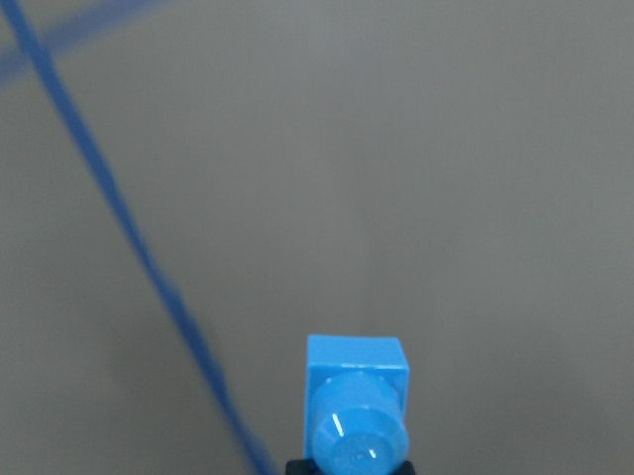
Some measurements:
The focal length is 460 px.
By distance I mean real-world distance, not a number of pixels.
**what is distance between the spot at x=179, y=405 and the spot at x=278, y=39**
Somewhere around 20.3 cm.

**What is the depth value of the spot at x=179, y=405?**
Around 23.7 cm.

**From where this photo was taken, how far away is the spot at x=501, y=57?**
Approximately 26.5 cm.

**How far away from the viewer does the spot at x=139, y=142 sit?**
Somewhere near 24.2 cm.

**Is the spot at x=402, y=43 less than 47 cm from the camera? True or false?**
True.

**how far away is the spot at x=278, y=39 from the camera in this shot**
Looks like 25.4 cm.

